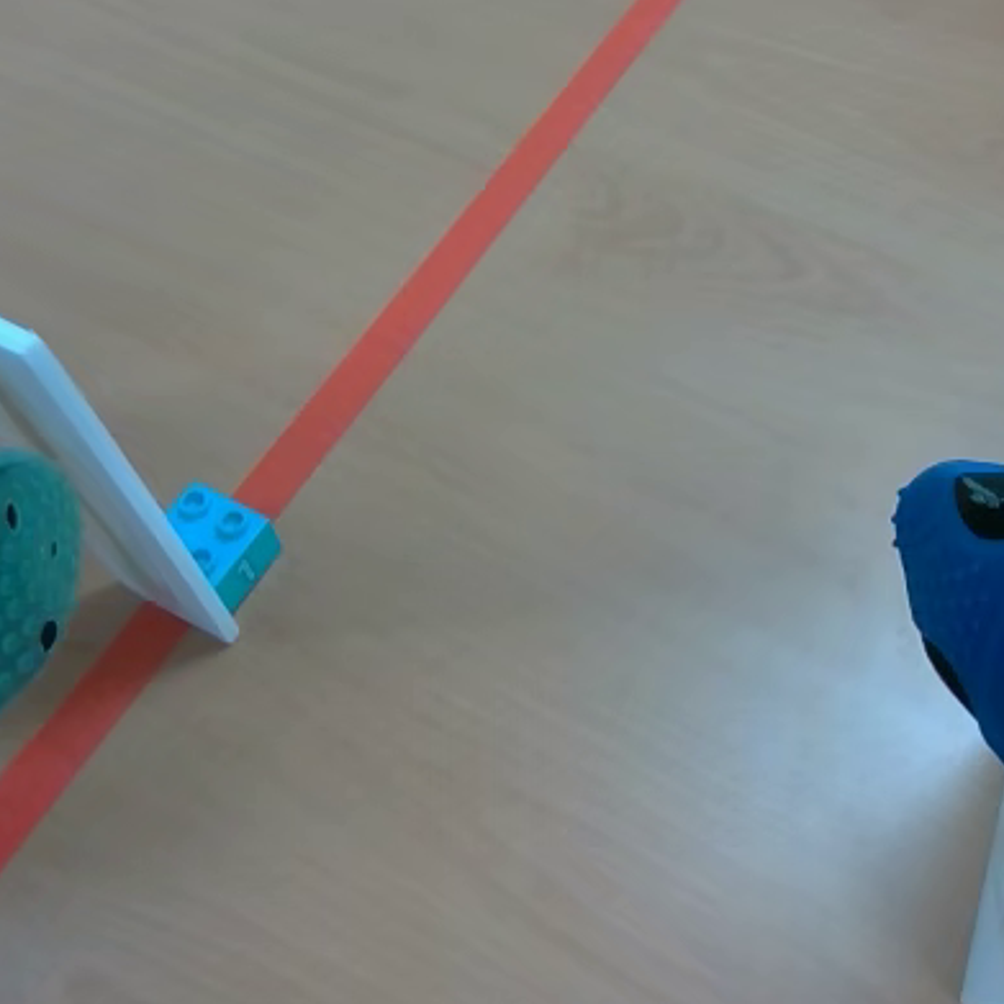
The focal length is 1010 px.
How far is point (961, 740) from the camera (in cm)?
31.3
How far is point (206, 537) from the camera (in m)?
0.329
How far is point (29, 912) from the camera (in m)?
0.288
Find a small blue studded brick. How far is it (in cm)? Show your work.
Position in the image: (234, 543)
Opposite edges: (195, 485), (258, 579)
Size in the image = sqrt((258 - 195)^2 + (579 - 485)^2) = 113 px
Physical size: about 3.8 cm
Distance from the camera = focal length * physical size / size in the image = 1010 * 3.8 / 113 = 34.0 cm
